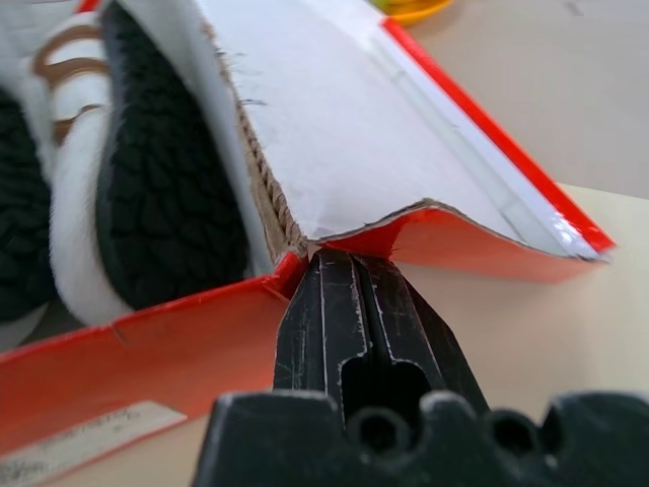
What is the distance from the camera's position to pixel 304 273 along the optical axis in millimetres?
79

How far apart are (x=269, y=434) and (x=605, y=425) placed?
0.147 ft

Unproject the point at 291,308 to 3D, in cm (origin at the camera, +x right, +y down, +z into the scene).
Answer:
(-0.5, 1.1, 6.9)

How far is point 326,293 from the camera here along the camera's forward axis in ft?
0.23

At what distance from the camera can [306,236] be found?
82 millimetres

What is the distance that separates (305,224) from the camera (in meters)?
0.09

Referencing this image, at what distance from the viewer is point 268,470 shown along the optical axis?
4.8cm

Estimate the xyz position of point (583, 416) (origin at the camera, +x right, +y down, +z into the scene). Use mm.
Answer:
(36, 24, 55)

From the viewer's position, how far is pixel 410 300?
0.232ft

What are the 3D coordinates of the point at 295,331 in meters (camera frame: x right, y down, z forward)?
(-0.004, 0.014, 0.064)

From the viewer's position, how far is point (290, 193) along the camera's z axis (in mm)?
95

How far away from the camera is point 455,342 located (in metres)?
0.07

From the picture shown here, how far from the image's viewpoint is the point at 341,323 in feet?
0.21
